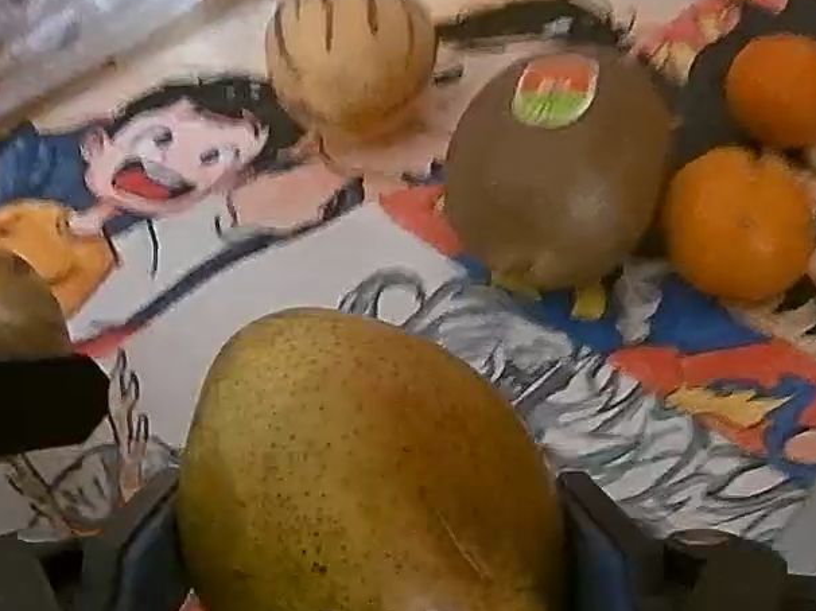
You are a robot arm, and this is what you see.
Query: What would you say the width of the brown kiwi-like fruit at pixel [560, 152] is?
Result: around 2.0 inches
